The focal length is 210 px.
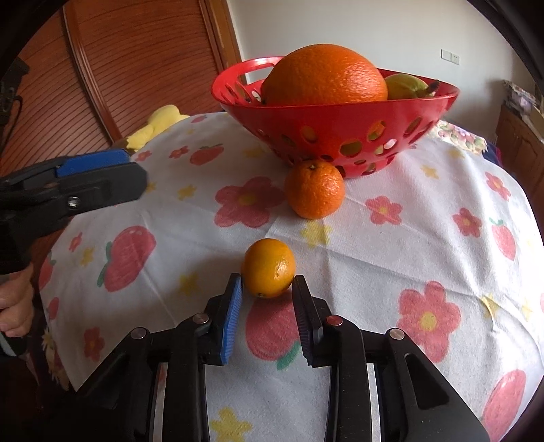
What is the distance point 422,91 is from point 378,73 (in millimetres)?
39

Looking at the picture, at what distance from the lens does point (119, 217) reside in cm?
21.8

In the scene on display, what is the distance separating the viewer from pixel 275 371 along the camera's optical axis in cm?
9.8

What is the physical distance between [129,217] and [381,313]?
0.266 meters

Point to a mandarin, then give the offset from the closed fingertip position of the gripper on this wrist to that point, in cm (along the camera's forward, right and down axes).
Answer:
[315, 189], offset (0.6, 3.1, -6.0)

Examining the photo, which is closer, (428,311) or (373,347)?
(373,347)

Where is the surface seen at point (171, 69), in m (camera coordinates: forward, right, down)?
(0.672, -0.427, -0.698)

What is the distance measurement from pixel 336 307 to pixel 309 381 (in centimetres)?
4.8

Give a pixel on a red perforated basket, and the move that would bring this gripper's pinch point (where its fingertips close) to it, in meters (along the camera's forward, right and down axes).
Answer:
(323,116), offset (-0.032, 0.029, -0.094)

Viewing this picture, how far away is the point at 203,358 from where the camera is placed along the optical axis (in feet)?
0.211

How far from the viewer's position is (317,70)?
9.1 cm

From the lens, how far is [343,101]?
9.6 centimetres

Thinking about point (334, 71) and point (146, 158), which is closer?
point (334, 71)

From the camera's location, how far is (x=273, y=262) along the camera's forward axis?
111 mm

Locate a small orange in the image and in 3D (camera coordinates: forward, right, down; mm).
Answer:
[269, 267], at (109, 1, 22)

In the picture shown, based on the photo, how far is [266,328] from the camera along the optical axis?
0.381 ft

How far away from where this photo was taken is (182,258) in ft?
0.527

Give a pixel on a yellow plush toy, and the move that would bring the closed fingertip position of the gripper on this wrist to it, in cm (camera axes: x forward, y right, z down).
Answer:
(160, 126), offset (39.7, -32.3, -33.6)

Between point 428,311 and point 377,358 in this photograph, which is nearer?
point 377,358

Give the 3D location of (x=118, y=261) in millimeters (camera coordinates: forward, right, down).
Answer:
(171, -150, 37)

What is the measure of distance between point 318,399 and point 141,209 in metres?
0.248
